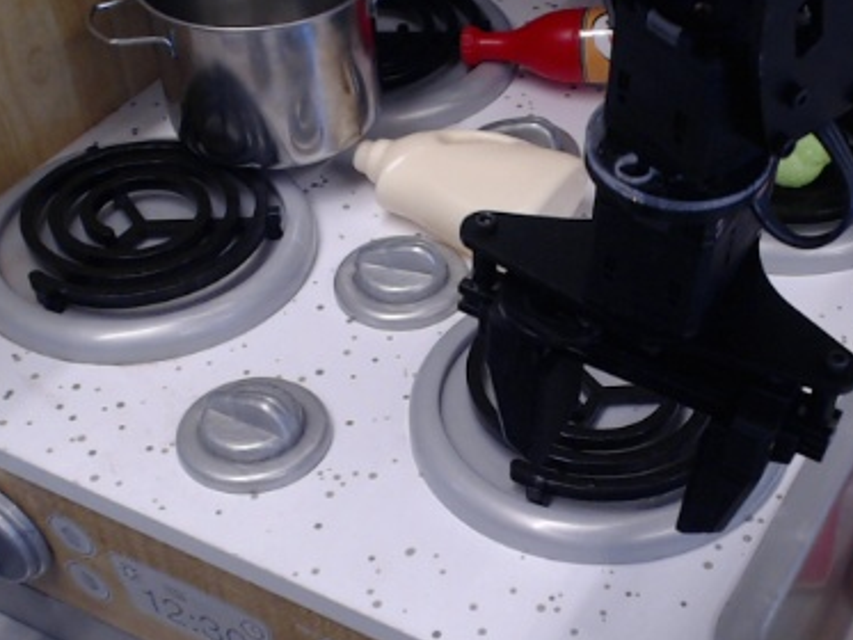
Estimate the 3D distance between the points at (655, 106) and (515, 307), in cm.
7.9
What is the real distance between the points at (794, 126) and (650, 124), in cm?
2.9
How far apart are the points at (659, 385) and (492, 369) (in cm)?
4.4
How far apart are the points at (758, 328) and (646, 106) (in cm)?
6.8
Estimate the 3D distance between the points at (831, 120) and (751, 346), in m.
0.058
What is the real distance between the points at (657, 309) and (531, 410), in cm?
6.8
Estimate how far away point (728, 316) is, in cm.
32.8
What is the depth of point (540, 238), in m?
0.340
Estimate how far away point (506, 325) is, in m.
0.343
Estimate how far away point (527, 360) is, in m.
0.351
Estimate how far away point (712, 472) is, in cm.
34.3
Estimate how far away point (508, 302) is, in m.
0.345
